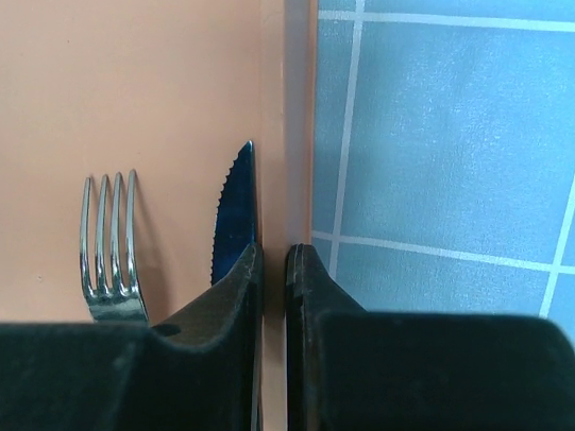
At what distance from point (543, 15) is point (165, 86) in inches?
5.19

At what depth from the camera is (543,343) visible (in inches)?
1.28

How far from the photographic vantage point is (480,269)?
0.157 meters

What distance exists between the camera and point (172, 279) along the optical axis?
0.174 metres

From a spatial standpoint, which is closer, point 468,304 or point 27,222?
point 468,304

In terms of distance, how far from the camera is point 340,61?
0.148 m

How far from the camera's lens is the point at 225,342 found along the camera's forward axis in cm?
6.3

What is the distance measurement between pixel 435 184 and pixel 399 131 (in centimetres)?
2.4

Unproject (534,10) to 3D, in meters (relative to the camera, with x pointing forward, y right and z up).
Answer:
(0.129, 0.080, 0.066)

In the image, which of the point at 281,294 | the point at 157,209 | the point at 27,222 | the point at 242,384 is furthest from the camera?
the point at 27,222

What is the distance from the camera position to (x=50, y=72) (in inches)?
6.45

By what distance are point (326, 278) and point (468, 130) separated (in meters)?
0.080

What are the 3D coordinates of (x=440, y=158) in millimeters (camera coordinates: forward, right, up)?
(149, 56, 21)

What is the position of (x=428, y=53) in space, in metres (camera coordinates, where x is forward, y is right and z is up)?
(0.140, 0.049, 0.056)

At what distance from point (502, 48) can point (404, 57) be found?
3.2cm

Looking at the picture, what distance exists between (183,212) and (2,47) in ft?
0.314

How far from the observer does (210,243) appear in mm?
167

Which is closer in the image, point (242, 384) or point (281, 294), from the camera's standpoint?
point (242, 384)

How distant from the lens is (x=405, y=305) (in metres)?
0.168

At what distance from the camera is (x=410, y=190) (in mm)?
155

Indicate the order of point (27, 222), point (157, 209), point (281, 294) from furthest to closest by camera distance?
1. point (27, 222)
2. point (157, 209)
3. point (281, 294)

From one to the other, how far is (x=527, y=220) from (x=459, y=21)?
0.074m

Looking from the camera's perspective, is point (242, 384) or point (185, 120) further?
point (185, 120)
